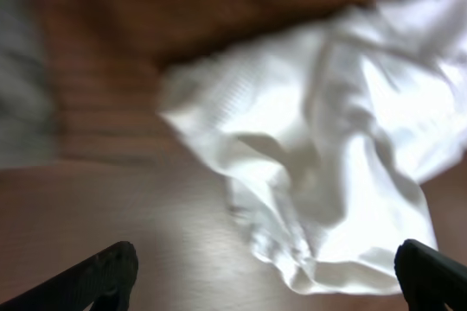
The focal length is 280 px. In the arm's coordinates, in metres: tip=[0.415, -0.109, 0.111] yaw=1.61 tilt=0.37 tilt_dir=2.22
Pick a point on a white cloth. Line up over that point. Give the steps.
White cloth: pixel (304, 117)
Spot straight below the gripper: (218, 164)
Offset right in the picture ≈ 0.064 m
Offset up in the picture ≈ 0.032 m
Picture right, in the arm's axes = (cos(yaw), sin(yaw)) = (cos(1.61), sin(1.61)) = (-0.039, 0.999)
Picture up, in the arm's axes = (-sin(yaw), cos(yaw)) = (-0.999, -0.039)
Move = offset right · picture right + offset up · picture up = 0.064 · (-0.039, 0.999) + 0.032 · (-0.999, -0.039) = (-0.034, 0.063) m
Goal = tip + move = (0.415, -0.109) + (-0.034, 0.063) = (0.381, -0.046) m
Length of the move = √((-0.034)² + 0.063²) = 0.072 m
Lined up already (within 0.02 m)? 0.072 ≥ 0.02, so no
